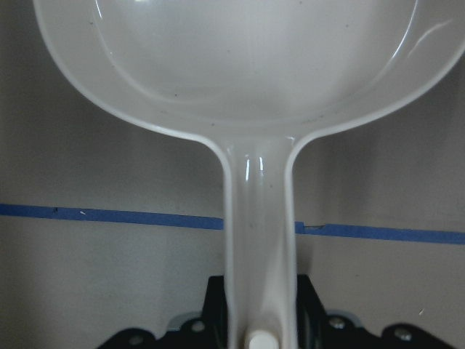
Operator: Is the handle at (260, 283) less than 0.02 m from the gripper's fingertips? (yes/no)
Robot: yes
